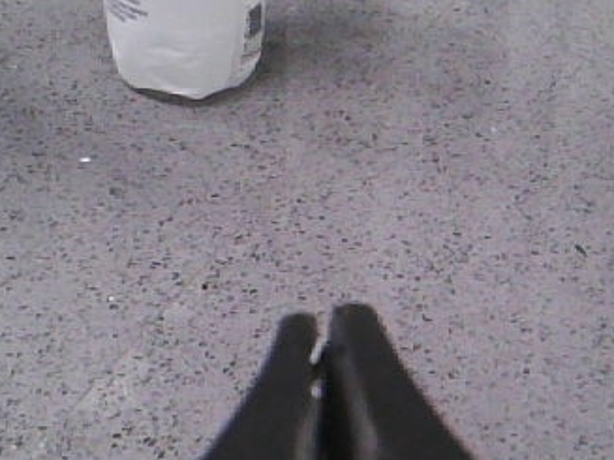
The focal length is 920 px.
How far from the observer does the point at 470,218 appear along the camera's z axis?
386mm

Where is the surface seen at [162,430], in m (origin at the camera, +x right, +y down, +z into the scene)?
(-0.046, 0.063, 0.306)

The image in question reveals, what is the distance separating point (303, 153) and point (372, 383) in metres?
0.315

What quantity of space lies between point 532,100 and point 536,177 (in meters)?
0.059

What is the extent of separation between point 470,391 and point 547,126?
16.2cm

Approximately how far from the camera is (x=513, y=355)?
337 millimetres

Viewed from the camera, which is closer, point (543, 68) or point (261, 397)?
point (261, 397)

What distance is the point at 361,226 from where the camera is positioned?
0.377 meters

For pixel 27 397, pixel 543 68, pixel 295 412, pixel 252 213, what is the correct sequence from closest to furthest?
pixel 295 412, pixel 27 397, pixel 252 213, pixel 543 68

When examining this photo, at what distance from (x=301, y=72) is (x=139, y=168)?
0.339 ft

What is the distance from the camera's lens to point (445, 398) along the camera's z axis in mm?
322

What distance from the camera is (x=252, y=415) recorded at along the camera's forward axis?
0.294ft

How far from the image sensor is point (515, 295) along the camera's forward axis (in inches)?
14.06

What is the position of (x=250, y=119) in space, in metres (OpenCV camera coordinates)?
(-0.026, -0.051, 0.420)

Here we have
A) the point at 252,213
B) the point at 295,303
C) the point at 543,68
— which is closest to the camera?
the point at 295,303

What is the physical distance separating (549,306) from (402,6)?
21.9 centimetres

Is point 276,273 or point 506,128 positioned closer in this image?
point 276,273

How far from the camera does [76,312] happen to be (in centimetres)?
33.6

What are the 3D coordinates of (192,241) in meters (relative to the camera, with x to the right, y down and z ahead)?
(-0.045, 0.004, 0.364)

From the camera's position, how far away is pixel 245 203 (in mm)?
382

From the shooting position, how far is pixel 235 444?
0.279 feet

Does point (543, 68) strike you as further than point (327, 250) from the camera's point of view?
Yes

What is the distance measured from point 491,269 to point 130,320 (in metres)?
0.139
